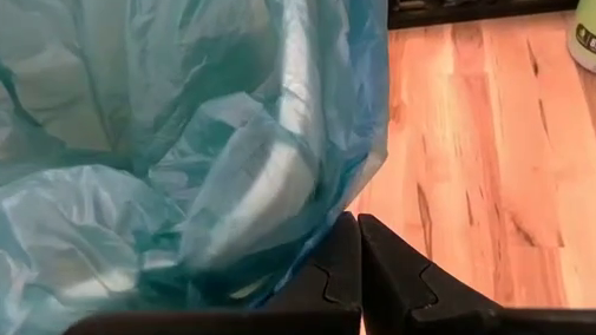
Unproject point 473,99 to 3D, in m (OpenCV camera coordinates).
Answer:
(0.191, -0.074, 0.401)

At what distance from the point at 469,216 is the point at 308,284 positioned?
31.3cm

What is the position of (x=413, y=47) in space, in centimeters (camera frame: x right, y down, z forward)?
(14.5, -14.9, 46.7)

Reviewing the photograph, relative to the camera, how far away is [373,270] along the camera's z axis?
0.08 metres

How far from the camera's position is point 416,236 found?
34.4 centimetres

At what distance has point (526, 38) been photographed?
0.42 metres

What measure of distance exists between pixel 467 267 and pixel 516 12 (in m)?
0.32

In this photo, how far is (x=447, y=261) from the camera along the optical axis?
323 millimetres

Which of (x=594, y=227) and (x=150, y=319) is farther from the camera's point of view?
(x=594, y=227)

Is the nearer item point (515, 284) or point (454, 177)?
point (515, 284)

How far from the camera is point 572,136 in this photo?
0.34 meters

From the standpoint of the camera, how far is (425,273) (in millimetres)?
68

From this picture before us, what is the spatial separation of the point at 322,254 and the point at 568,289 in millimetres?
300

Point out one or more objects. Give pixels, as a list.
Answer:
- teal-green bag (123, 129)

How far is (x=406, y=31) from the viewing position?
1.598 feet

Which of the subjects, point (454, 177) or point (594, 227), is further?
point (454, 177)

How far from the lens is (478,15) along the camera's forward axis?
45.4 cm

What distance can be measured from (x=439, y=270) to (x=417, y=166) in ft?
1.06
